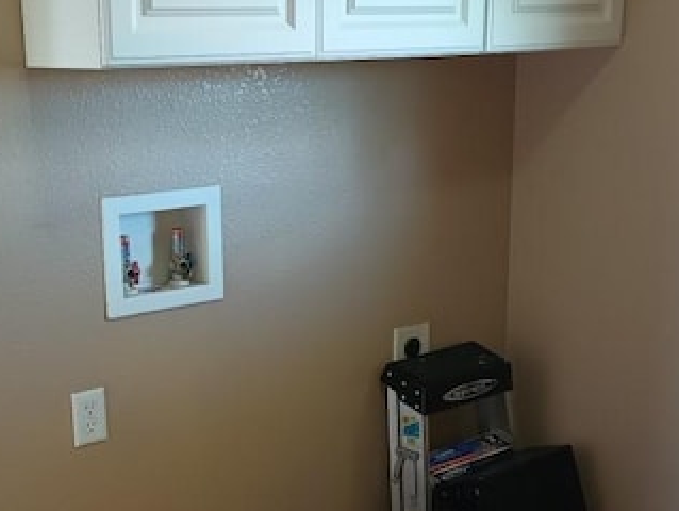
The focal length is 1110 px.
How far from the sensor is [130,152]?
2215 mm

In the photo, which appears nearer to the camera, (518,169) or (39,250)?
(39,250)

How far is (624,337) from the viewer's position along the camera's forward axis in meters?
2.78

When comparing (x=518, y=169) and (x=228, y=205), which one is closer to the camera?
(x=228, y=205)

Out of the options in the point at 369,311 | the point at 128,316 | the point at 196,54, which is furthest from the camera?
the point at 369,311

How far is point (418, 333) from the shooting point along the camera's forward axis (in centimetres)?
285

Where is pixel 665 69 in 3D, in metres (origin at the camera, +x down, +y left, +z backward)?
(-0.42, -0.73, -2.62)

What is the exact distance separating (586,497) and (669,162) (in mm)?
905

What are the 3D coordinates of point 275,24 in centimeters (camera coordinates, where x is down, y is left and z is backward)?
(-42, 12, -204)

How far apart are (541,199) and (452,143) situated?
0.29 metres

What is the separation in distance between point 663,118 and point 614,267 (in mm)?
377

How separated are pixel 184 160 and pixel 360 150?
499 millimetres

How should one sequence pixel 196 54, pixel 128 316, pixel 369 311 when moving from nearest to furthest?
pixel 196 54 → pixel 128 316 → pixel 369 311

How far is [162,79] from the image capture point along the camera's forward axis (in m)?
2.24

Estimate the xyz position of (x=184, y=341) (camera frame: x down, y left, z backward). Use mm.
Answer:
(186, 336, -2371)

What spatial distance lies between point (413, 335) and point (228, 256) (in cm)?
64

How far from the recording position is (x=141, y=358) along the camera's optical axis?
231 centimetres

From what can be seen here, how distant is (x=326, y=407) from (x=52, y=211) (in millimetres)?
891

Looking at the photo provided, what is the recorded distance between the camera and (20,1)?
2016 millimetres

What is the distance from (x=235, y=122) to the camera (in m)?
2.38

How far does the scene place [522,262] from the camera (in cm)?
300

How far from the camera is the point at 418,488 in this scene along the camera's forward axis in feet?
8.76

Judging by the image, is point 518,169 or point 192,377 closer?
point 192,377
